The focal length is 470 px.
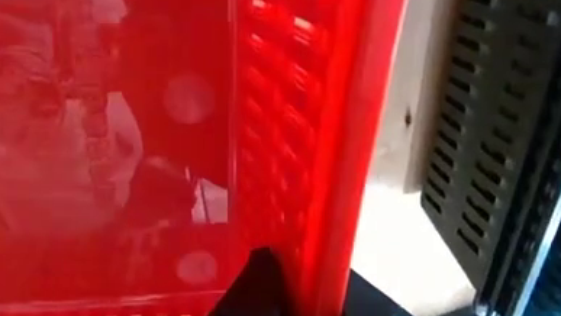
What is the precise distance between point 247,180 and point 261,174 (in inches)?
0.66

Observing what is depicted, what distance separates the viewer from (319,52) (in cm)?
7.4

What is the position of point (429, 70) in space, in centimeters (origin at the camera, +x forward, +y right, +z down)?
(18.1, 5.4, -3.2)

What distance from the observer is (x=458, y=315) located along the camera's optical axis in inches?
10.00

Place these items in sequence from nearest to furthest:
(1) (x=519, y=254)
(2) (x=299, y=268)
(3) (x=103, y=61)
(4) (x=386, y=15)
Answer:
1. (4) (x=386, y=15)
2. (2) (x=299, y=268)
3. (3) (x=103, y=61)
4. (1) (x=519, y=254)

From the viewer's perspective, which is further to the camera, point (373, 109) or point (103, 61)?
point (103, 61)

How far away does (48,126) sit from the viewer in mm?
129

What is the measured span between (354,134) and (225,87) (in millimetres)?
81

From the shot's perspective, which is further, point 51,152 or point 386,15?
point 51,152

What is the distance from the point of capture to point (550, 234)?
13.7 cm

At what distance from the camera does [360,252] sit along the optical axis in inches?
8.14

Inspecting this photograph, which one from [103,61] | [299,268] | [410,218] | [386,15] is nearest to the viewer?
[386,15]

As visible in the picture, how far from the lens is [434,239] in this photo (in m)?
0.223

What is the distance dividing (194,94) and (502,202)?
10.0 cm

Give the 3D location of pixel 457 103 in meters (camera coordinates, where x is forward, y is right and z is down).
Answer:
(0.174, 0.062, -0.019)

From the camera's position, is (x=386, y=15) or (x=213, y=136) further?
(x=213, y=136)

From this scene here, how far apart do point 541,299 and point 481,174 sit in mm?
55

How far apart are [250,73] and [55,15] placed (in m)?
0.052

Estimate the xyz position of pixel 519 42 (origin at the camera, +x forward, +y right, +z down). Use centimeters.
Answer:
(14.0, 6.7, -3.2)

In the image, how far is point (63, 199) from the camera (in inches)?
5.47

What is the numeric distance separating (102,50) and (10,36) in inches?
0.90

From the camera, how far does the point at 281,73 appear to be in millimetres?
97

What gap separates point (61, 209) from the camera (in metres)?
0.140
